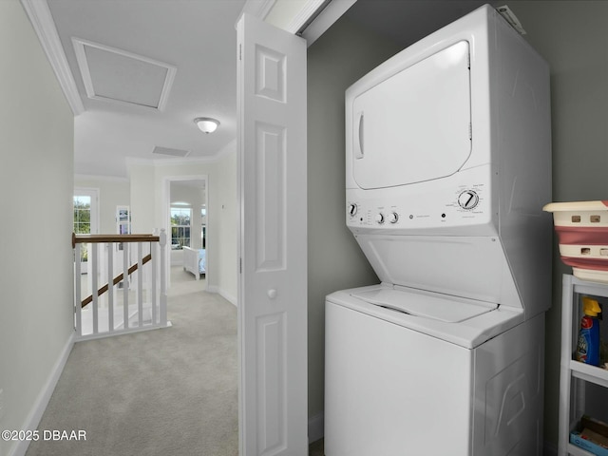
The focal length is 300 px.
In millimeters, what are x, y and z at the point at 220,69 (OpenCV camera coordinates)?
(-690, -1313, 2504)

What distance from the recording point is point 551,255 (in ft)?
4.65

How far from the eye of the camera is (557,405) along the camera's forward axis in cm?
148

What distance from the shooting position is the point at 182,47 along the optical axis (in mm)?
2172

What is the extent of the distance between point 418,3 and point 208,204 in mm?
4702

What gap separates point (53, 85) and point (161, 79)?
0.80 metres

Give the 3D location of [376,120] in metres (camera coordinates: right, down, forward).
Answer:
(0.34, -0.50, 1.41)

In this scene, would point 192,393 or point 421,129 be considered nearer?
point 421,129

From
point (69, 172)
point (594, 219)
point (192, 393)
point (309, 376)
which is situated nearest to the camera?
point (594, 219)

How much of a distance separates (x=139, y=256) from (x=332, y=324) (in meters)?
2.96

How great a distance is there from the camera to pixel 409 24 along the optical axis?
187 centimetres

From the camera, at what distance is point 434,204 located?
1.17 metres

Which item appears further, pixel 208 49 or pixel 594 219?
pixel 208 49

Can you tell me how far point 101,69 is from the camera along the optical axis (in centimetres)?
248

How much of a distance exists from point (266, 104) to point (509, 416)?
1.58 meters

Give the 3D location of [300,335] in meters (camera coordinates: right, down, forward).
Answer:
(-0.02, 0.53, 1.48)

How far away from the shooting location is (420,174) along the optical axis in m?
1.22

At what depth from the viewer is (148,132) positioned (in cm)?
411

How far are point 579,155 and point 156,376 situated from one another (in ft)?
10.1

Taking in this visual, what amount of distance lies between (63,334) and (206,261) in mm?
2950

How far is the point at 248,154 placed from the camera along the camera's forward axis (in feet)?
4.32

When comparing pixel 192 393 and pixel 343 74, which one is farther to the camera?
pixel 192 393

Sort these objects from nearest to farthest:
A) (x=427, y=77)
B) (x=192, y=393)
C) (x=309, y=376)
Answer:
(x=427, y=77)
(x=309, y=376)
(x=192, y=393)
